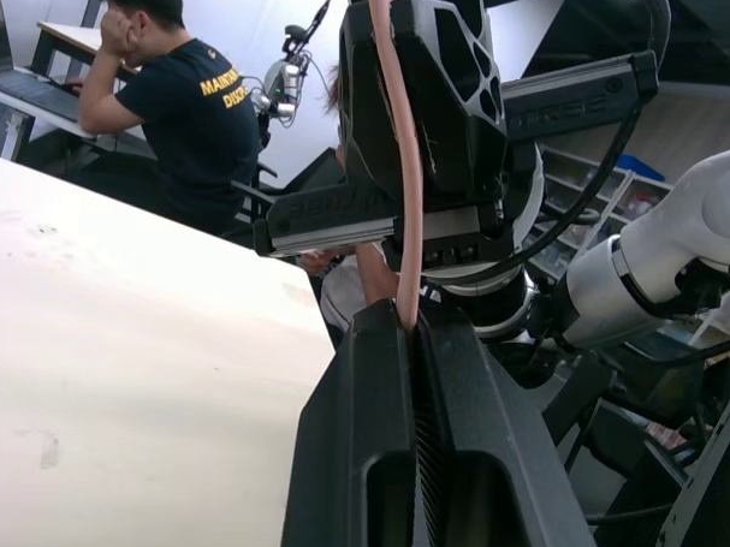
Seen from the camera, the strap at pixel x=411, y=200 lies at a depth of 0.078 m.
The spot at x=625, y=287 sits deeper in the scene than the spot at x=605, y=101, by 0.139 m.
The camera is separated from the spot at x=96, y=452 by 0.249 m.
